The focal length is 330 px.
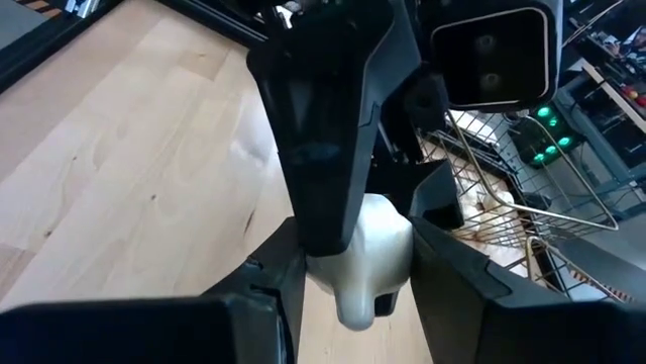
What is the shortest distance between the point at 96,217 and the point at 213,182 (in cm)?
10.4

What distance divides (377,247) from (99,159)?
29.0 centimetres

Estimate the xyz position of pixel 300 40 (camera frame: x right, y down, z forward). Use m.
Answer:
(-0.008, -0.048, 0.111)

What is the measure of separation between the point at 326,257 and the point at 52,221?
0.827 feet

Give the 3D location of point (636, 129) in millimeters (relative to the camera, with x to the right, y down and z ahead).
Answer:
(2388, -388, 2463)

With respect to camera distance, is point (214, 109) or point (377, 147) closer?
point (377, 147)

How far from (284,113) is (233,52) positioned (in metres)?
0.419

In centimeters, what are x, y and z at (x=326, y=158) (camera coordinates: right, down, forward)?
(0.1, -0.7, 9.5)

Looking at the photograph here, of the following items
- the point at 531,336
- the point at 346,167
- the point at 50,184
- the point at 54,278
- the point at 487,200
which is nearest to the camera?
the point at 531,336

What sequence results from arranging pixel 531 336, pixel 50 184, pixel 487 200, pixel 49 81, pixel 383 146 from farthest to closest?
pixel 487 200
pixel 49 81
pixel 50 184
pixel 383 146
pixel 531 336

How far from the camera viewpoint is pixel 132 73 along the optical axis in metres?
0.360

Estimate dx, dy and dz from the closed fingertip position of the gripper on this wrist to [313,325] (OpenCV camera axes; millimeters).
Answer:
(-19, 111, 184)

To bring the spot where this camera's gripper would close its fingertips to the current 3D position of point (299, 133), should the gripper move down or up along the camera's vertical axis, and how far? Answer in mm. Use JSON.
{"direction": "up", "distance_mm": 33}

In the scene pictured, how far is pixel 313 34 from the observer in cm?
10.9

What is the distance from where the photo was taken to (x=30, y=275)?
0.216 m

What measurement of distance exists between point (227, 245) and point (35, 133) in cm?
18.4

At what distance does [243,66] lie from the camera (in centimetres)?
46.7

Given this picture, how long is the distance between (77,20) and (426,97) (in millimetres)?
407

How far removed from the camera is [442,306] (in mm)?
76

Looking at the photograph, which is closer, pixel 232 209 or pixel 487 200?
pixel 232 209

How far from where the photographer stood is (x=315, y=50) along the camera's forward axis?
0.110 metres

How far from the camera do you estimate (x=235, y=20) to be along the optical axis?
482 mm

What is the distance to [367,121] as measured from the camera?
9.7cm

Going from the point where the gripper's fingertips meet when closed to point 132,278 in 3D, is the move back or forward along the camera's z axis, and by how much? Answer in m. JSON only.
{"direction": "forward", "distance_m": 0.135}

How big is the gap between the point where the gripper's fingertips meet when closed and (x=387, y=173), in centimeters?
5.8

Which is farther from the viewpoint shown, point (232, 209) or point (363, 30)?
point (232, 209)

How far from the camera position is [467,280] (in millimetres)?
66
